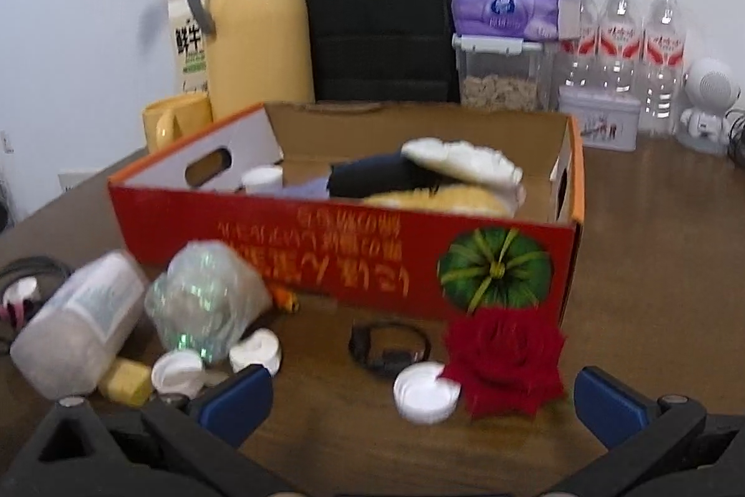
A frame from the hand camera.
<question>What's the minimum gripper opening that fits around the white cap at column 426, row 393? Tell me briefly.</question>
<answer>The white cap at column 426, row 393 measures 2.6 cm across.</answer>
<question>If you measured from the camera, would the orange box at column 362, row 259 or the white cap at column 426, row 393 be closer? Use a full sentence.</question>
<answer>Comparing the orange box at column 362, row 259 with the white cap at column 426, row 393, the nearer to the camera is the white cap.</answer>
